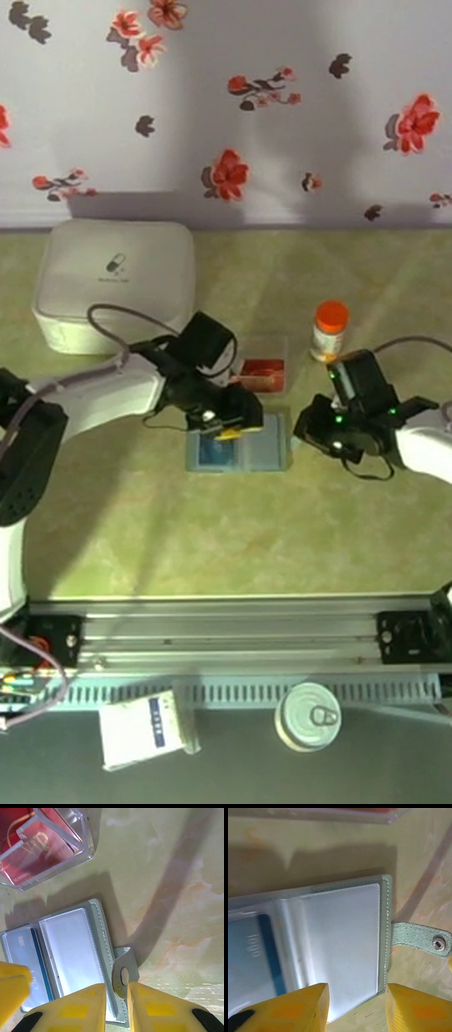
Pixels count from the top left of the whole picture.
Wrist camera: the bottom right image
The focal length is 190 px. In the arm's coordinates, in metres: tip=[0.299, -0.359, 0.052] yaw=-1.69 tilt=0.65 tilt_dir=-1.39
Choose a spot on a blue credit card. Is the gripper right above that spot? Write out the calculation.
Blue credit card: at (235, 960)
Going straight down, the gripper lands at: (329, 956)
Offset right in the picture: about -0.048 m
Offset up in the picture: about 0.014 m, after correcting for the viewing angle (in raw pixels, the point is below the landing spot)
Picture right, in the arm's axes = (cos(yaw), sin(yaw)) = (cos(-1.69), sin(-1.69)) = (-0.119, -0.993)
Picture up, in the arm's axes = (-sin(yaw), cos(yaw)) = (0.993, -0.119)
Move = offset right * picture right + offset up * picture up = -0.048 * (-0.119, -0.993) + 0.014 * (0.993, -0.119) = (0.020, 0.046) m
New position = tip + move = (0.299, -0.359) + (0.020, 0.046) = (0.319, -0.313) m
Length of the move = sqrt(0.020^2 + 0.046^2) = 0.050 m
Lined up (within 0.02 m)? 0.050 >= 0.02, so no
